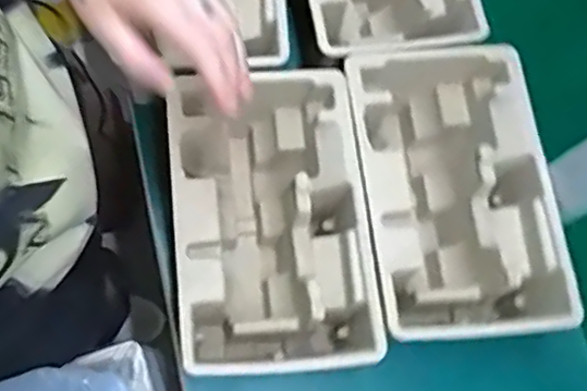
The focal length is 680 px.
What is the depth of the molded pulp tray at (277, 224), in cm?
54.9
